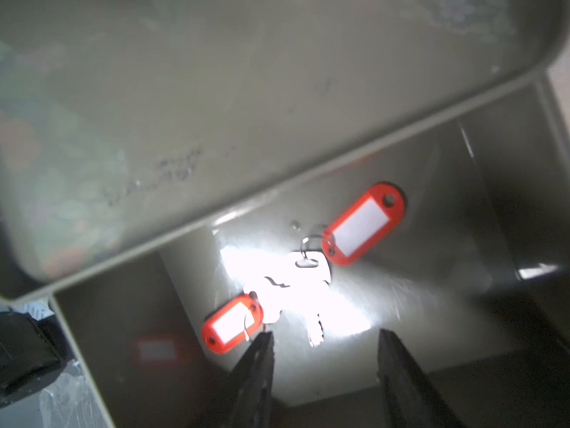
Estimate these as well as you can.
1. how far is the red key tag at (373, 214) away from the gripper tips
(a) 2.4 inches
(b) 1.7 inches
(a) 2.4 inches
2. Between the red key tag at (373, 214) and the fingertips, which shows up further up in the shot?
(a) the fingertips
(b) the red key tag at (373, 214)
(b) the red key tag at (373, 214)
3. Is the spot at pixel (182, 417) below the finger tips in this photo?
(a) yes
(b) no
(a) yes
